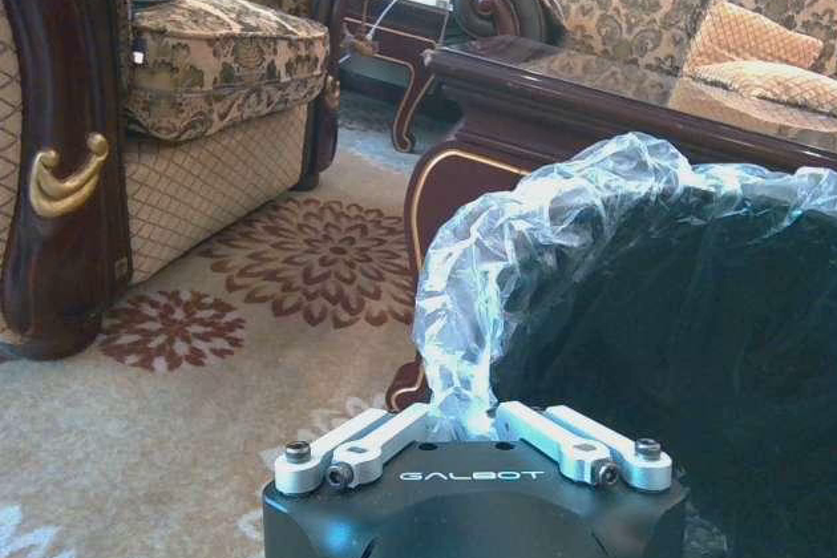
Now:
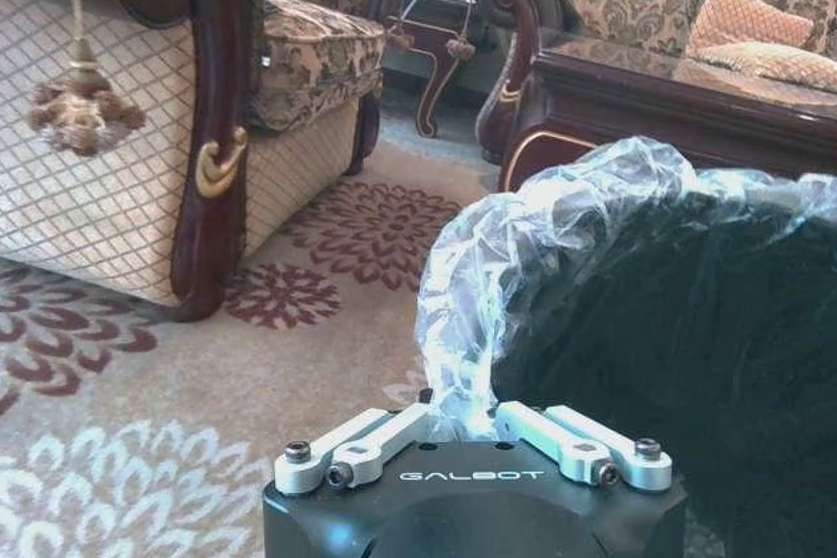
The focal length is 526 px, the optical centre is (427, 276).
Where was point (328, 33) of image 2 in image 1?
[235, 30]
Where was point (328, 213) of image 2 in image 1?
[264, 232]
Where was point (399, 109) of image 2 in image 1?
[381, 121]
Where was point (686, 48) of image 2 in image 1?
[684, 66]
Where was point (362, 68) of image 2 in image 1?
[290, 72]
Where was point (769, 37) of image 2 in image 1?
[774, 57]
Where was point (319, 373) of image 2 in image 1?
[186, 431]
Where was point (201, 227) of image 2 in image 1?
[40, 253]
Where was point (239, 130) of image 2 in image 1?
[96, 138]
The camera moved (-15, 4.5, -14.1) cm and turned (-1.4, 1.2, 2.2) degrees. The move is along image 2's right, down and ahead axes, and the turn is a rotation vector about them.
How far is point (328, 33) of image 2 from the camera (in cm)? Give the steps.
In image 1: (235, 30)
Lens distortion: small
Without the rotation = (235, 30) rotated by (1.4, -1.2, -2.2) degrees = (210, 20)
Disparity in x = 210 − 328 = -118 px
Pixels from centre = 210 − 427 = -217 px
Depth = (focal length × move right − pixels from centre × move ahead) / disparity = (526 × (-15) − (-217) × (-14.1)) / (-118) = (-7890 − 3059.7) / (-118) = -10949.7 / (-118) = 92.8 cm
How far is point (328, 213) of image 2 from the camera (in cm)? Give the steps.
In image 1: (264, 232)
Lens distortion: small
Without the rotation = (264, 232) rotated by (1.4, -1.2, -2.2) degrees = (250, 225)
Disparity in x = 250 − 328 = -78 px
Pixels from centre = 250 − 427 = -177 px
Depth = (focal length × move right − pixels from centre × move ahead) / disparity = (526 × (-15) − (-177) × (-14.1)) / (-78) = (-7890 − 2495.7) / (-78) = -10385.7 / (-78) = 133.2 cm
